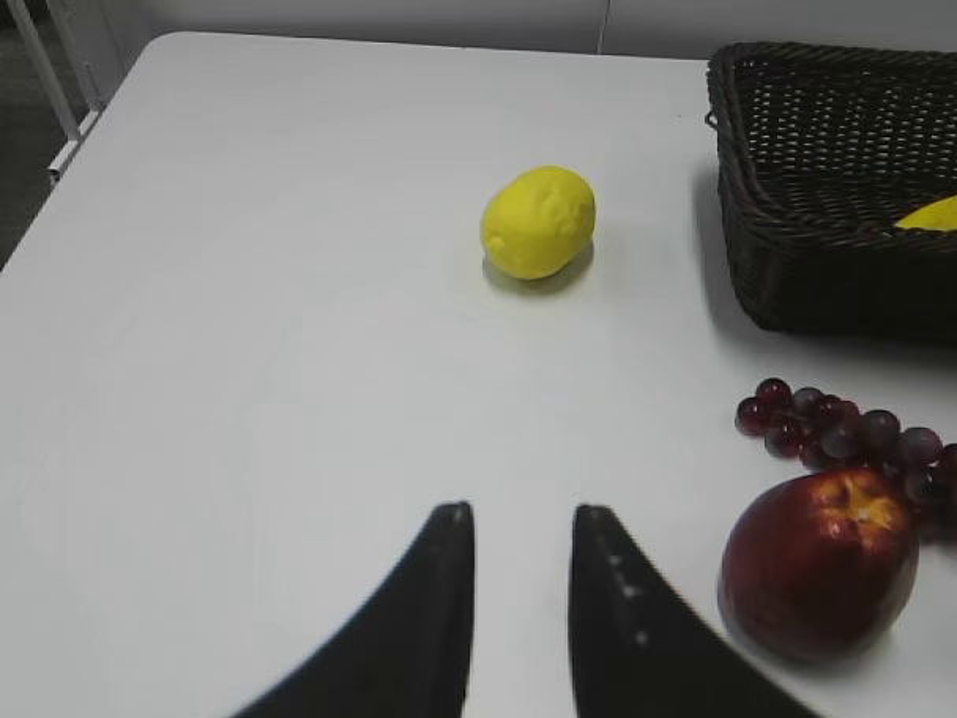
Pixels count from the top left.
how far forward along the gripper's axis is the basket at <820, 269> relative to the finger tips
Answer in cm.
28.1 cm ahead.
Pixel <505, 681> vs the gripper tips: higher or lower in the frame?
Pixel <505, 681> is lower in the frame.
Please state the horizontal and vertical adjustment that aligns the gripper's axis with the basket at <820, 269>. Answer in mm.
Move the gripper 153 mm to the right and 25 mm down.
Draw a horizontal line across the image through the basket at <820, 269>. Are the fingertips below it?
Yes.
